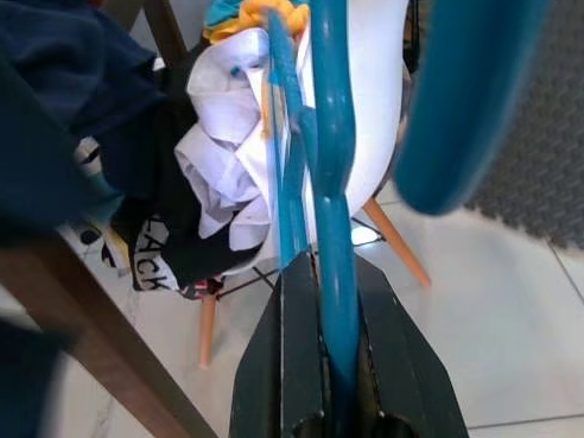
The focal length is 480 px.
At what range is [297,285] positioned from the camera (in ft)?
0.28

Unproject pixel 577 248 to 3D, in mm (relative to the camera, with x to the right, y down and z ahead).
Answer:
(613, 63, 1037)

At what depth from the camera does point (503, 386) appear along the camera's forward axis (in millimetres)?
875

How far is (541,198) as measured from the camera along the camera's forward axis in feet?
3.47

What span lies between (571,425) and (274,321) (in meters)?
0.94

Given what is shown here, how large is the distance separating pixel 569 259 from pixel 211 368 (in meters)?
0.78

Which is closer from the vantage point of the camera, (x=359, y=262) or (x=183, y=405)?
(x=359, y=262)

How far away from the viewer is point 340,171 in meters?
0.08

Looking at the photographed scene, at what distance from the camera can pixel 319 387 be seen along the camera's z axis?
6.7cm

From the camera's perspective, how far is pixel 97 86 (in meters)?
0.38

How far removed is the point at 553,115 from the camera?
101.8cm

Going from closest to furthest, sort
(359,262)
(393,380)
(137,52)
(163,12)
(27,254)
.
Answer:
(393,380) → (359,262) → (27,254) → (137,52) → (163,12)

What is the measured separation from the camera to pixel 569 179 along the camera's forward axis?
1016mm

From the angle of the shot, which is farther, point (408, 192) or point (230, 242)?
point (230, 242)

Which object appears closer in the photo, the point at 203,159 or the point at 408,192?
the point at 408,192

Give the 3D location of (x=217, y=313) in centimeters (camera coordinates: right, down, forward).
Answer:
(-16.6, 21.1, 108.0)

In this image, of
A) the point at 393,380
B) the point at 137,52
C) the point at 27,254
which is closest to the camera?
the point at 393,380

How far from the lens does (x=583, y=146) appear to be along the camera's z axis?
3.246ft

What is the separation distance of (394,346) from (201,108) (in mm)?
411

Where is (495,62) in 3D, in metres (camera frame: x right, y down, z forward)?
(0.027, -0.021, 0.063)

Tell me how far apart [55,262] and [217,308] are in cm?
75.5

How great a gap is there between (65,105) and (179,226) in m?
0.17

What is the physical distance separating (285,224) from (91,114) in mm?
306
